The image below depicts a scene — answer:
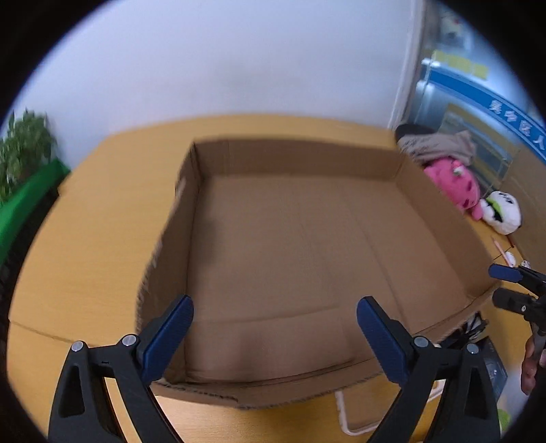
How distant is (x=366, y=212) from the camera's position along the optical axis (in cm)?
33.1

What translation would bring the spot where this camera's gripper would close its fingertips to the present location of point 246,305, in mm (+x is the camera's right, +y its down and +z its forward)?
(-28, 35, 74)

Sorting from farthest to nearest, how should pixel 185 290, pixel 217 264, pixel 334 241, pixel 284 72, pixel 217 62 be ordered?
pixel 284 72
pixel 217 62
pixel 334 241
pixel 217 264
pixel 185 290

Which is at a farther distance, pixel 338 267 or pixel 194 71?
pixel 194 71

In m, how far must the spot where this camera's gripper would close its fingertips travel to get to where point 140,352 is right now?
0.09

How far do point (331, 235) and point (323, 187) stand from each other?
11.9 centimetres

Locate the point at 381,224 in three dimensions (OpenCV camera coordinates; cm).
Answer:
(17.6, -2.1, 31.5)

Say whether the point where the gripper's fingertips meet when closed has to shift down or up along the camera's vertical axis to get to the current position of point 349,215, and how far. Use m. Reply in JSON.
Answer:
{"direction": "up", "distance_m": 0.068}

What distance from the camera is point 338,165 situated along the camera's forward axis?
369 millimetres

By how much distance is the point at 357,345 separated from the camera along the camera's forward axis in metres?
0.18

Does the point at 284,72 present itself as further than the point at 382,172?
Yes

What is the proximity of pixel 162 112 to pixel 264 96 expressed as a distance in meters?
0.39

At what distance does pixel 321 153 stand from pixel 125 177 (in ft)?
1.35

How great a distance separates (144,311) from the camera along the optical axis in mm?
121

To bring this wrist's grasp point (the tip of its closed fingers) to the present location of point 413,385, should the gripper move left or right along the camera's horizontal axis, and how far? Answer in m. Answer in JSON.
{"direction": "right", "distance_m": 0.043}

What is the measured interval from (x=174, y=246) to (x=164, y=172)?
26.3cm

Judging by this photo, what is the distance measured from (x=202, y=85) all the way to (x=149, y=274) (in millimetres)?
740

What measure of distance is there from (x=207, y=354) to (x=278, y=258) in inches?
5.35

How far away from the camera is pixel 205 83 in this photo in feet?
1.88

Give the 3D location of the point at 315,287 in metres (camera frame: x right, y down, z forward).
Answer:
(0.046, 0.057, 0.227)

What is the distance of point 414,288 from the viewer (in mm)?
234

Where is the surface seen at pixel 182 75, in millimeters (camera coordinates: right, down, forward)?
(-323, -569, 526)

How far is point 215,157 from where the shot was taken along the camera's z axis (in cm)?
30.6

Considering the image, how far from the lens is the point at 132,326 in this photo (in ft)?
0.57

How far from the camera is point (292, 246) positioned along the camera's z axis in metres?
0.27

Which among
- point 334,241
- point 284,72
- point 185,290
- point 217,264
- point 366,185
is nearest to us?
point 185,290

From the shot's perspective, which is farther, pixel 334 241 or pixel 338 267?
pixel 334 241
